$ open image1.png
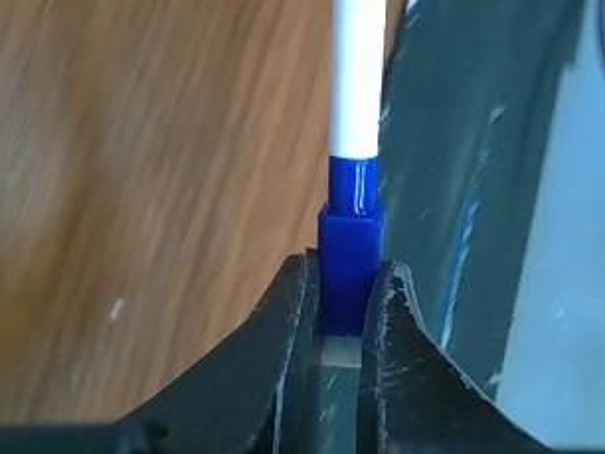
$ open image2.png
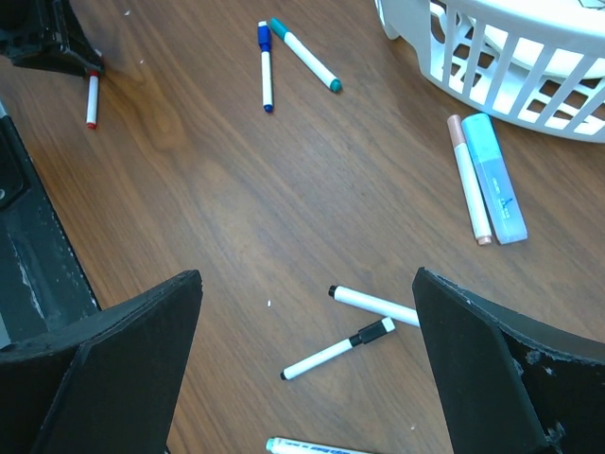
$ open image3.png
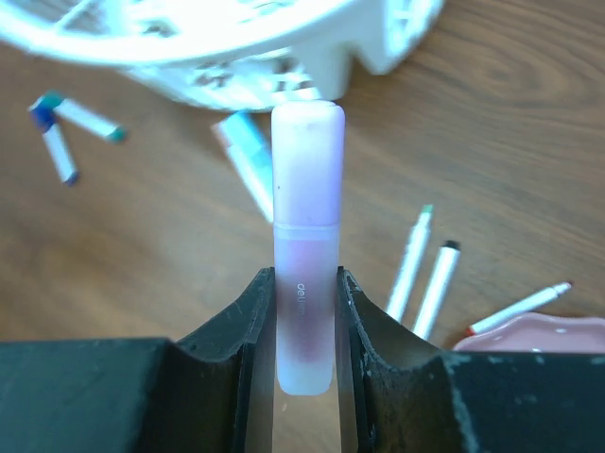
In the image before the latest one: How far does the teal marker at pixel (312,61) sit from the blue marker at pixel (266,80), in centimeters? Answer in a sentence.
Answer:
In the real scene, the blue marker at pixel (266,80) and the teal marker at pixel (312,61) are separated by 5.3 centimeters, point to point.
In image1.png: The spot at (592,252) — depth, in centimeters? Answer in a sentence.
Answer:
The estimated depth of the spot at (592,252) from the camera is 38.5 centimeters.
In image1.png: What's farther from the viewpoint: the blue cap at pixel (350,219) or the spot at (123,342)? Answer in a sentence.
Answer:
Seen from the camera, of the blue cap at pixel (350,219) and the spot at (123,342) the further one is the spot at (123,342).
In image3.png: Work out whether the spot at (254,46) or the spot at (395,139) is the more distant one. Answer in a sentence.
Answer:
Measured from the camera, the farther of the spot at (254,46) and the spot at (395,139) is the spot at (395,139).
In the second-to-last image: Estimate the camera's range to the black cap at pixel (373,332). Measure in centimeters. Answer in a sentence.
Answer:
The depth of the black cap at pixel (373,332) is 31.8 centimeters.
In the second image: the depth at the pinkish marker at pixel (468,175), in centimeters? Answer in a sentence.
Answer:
The pinkish marker at pixel (468,175) sits 32.8 centimeters from the camera.
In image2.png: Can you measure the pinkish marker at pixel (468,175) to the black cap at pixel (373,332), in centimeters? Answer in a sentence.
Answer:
The vector from the pinkish marker at pixel (468,175) to the black cap at pixel (373,332) has a length of 16.1 centimeters.
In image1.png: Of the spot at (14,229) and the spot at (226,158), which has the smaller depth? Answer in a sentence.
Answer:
Comparing how far the spot at (14,229) and the spot at (226,158) are from the camera, the nearer is the spot at (14,229).
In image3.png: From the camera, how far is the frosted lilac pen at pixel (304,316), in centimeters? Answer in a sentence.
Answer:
The depth of the frosted lilac pen at pixel (304,316) is 13.7 centimeters.
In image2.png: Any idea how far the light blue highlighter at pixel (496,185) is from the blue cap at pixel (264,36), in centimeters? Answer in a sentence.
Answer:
The real-world distance between the light blue highlighter at pixel (496,185) and the blue cap at pixel (264,36) is approximately 29.2 centimeters.
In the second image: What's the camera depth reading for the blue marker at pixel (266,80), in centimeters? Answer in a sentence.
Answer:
The camera is separated from the blue marker at pixel (266,80) by 40.5 centimeters.
